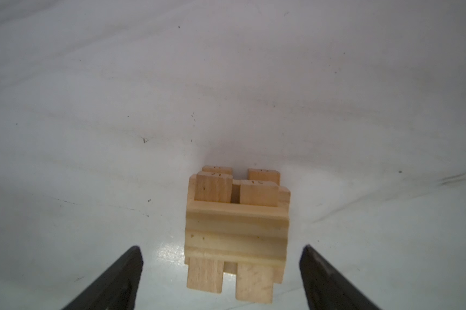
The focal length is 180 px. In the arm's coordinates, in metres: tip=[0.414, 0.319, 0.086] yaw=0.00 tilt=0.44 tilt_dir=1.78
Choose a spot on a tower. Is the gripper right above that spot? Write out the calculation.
Tower: at (236, 232)
Where the gripper would land: (220, 244)
Gap right in the picture ≈ 0.010 m
Gap up in the picture ≈ 0.007 m
Picture right, in the arm's axes = (cos(yaw), sin(yaw)) = (cos(0.00), sin(0.00)) = (1.000, 0.000)
Picture up, in the arm's axes = (-sin(yaw), cos(yaw)) = (0.000, 1.000)
Move = gap right · picture right + gap up · picture up = 0.010 · (1.000, 0.000) + 0.007 · (0.000, 1.000) = (0.010, 0.007) m
New position = tip + move = (0.414, 0.319) + (0.010, 0.007) = (0.424, 0.326) m
Distance to move = √(0.010² + 0.007²) = 0.012 m
Lined up (within 0.02 m)? 0.012 < 0.02, so yes
